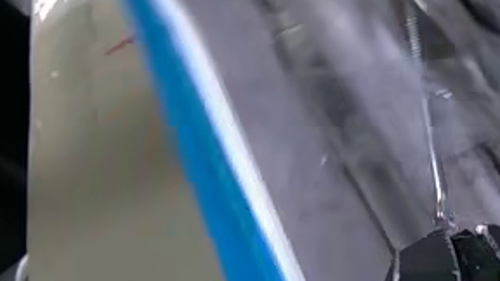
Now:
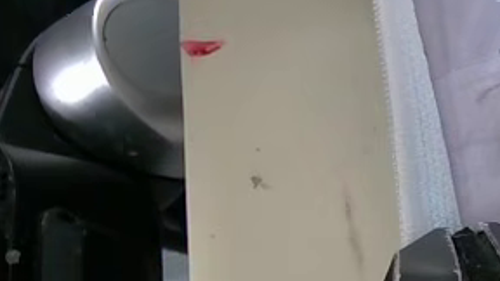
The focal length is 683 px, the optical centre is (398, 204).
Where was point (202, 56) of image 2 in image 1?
out of view
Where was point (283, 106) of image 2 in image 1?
out of view
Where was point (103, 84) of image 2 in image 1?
out of view
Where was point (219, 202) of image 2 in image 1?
out of view
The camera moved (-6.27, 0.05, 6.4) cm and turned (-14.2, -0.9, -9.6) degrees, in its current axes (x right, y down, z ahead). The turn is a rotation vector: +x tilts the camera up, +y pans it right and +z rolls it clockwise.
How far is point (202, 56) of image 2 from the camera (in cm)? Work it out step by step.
In image 1: out of view, so can't triangulate
Estimated depth ~ 14.1 cm
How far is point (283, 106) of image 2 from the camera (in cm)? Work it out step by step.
In image 1: out of view, so can't triangulate
Estimated depth ~ 12.9 cm
